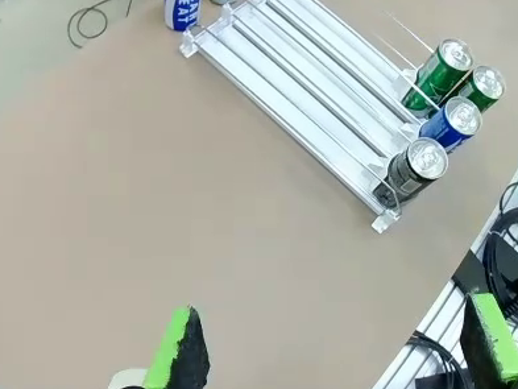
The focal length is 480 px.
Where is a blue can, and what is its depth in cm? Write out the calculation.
Position in the image: (458, 121)
Opposite edges: (437, 110), (466, 139)
Apparent size = √((466 − 437)² + (139 − 110)²) = 41 px
Real size ≈ 4.9 cm
Distance = focal length × real size ÷ apparent size = 480 × 4.9 ÷ 41 = 57.4 cm
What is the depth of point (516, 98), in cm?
77.9
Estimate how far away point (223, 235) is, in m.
0.576
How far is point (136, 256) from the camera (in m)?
0.542
